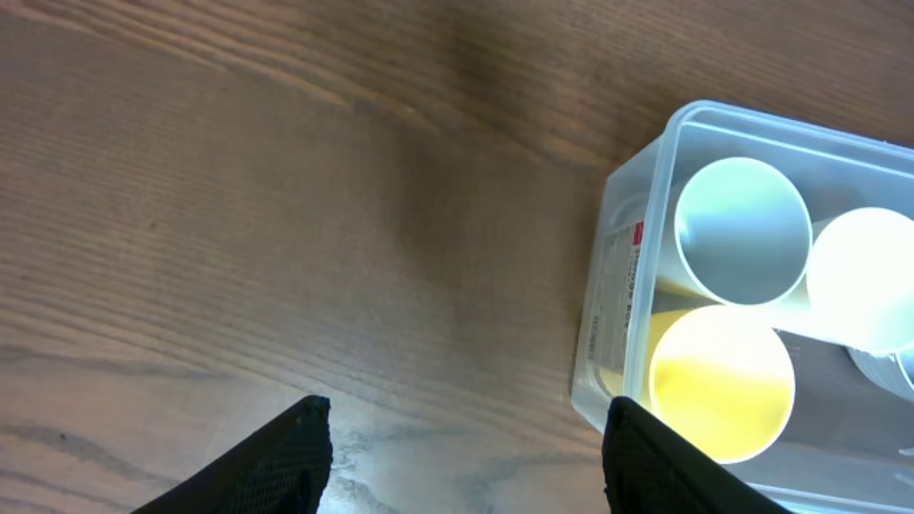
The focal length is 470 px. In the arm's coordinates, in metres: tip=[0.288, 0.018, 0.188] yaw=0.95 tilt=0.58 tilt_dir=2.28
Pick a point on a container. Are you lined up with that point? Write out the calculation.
Container: pixel (836, 466)
Spot straight below the gripper: (408, 345)
Offset right in the image ≈ 0.300 m
Offset up in the image ≈ -0.086 m
Image right, in the arm's axes = (cos(yaw), sin(yaw)) = (cos(0.95), sin(0.95)) = (0.582, 0.813)
Image up, in the arm's axes = (-sin(yaw), cos(yaw)) = (-0.813, 0.582)
Move = offset right · image right + offset up · image up = 0.300 · (0.582, 0.813) + (-0.086) · (-0.813, 0.582) = (0.245, 0.194) m
New position = tip + move = (0.288, 0.018) + (0.245, 0.194) = (0.533, 0.212) m
Distance to move = √(0.245² + 0.194²) = 0.313 m
Lined up (within 0.02 m)? 0.313 ≥ 0.02, so no
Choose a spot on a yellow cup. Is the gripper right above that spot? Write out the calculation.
Yellow cup: pixel (721, 384)
Spot straight below the gripper: (408, 345)
Offset right in the image ≈ 0.160 m
Offset up in the image ≈ -0.016 m
Image right, in the arm's axes = (cos(yaw), sin(yaw)) = (cos(0.95), sin(0.95)) = (0.582, 0.813)
Image up, in the arm's axes = (-sin(yaw), cos(yaw)) = (-0.813, 0.582)
Move = offset right · image right + offset up · image up = 0.160 · (0.582, 0.813) + (-0.016) · (-0.813, 0.582) = (0.106, 0.121) m
New position = tip + move = (0.288, 0.018) + (0.106, 0.121) = (0.394, 0.139) m
Distance to move = √(0.106² + 0.121²) = 0.161 m
Lined up (within 0.02 m)? 0.161 ≥ 0.02, so no
